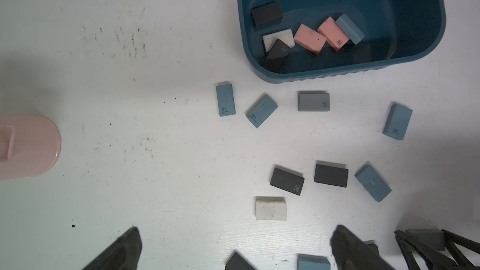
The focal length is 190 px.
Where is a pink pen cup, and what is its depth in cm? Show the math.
Location: (12, 143)
Opposite edges: (13, 114), (13, 178)
Size in the image = 178 - 114 = 64 px
Real size ≈ 8.1 cm
Distance from the camera = focal length × real size / size in the image = 190 × 8.1 / 64 = 24.0 cm
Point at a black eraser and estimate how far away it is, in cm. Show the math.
Location: (266, 14)
Opposite edges: (253, 18), (282, 10)
Size in the image = √((282 - 253)² + (18 - 10)²) = 30 px
Real size ≈ 4.5 cm
Distance from the camera = focal length × real size / size in the image = 190 × 4.5 / 30 = 28.5 cm
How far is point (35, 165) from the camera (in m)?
0.280
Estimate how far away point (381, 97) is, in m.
0.291
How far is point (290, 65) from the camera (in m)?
0.296
